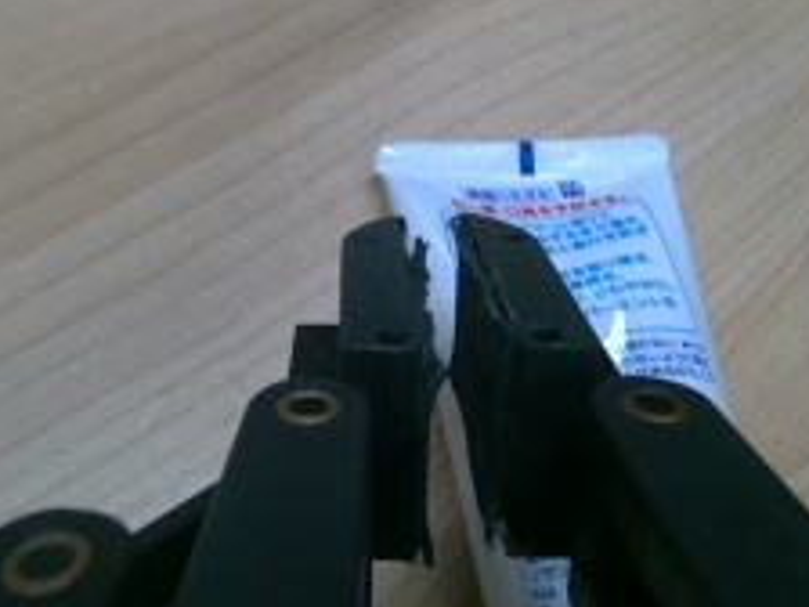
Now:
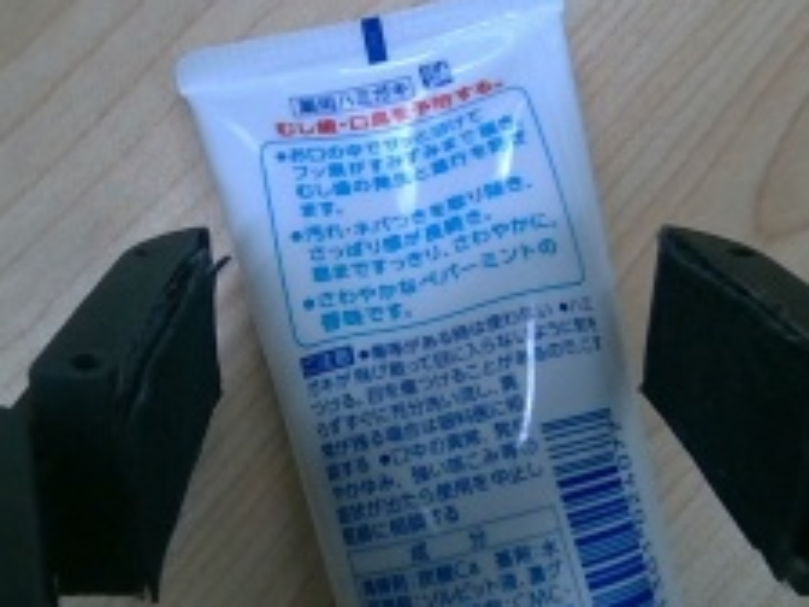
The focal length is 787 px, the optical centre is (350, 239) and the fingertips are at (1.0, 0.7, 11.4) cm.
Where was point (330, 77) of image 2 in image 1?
[491, 179]
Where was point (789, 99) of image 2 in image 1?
out of view
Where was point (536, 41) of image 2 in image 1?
[651, 173]
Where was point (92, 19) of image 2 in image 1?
[309, 116]
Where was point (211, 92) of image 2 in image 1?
[402, 174]
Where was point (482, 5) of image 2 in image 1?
[609, 146]
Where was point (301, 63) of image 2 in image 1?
[471, 165]
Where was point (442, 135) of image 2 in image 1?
[579, 226]
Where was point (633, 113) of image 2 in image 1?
[720, 245]
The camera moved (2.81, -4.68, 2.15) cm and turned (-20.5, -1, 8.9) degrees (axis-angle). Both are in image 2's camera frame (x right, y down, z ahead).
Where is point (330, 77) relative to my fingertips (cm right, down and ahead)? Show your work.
In image 1: (491, 179)
Lens distortion: small
With the camera's turn undone = (491, 179) rotated by (20.5, 1, -8.9) degrees = (485, -151)
Disparity in y = -151 - 77 = -228 px
Pixels from centre = -151 - 239 = -390 px
Depth = (focal length * move down - pixels from centre * move ahead) / disparity = (787 * (-4.68) - (-390) * 2.15) / (-228) = (-3683.16 - (-838.5)) / (-228) = -2844.66 / (-228) = 12.5 cm
Right of the camera = (x - centre x) * depth / focal length = (330 - 350) * 12.5 / 787 = -0.3 cm
Down from the camera = (y - centre y) * depth / focal length = (77 - 239) * 12.5 / 787 = -2.6 cm
Offset = (right, down, depth) - fingertips = (-0.3, -2.6, 12.5) - (1.0, 0.7, 11.4) = (-1.3, -3.3, 1.1) cm
Would closing now pinch that exact spot? no
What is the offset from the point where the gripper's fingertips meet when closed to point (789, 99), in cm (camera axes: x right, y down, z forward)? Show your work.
In image 1: out of view, so can't triangulate
Estimated depth: about 13.0 cm
Right of the camera = (x - centre x) * depth / focal length = (789 - 350) * 13.0 / 787 = 7.3 cm
Down from the camera = (y - centre y) * depth / focal length = (99 - 239) * 13.0 / 787 = -2.3 cm
Offset = (right, down, depth) - fingertips = (7.3, -2.3, 13.0) - (1.0, 0.7, 11.4) = (6.3, -3.0, 1.6) cm
Would closing now pinch that exact spot? no
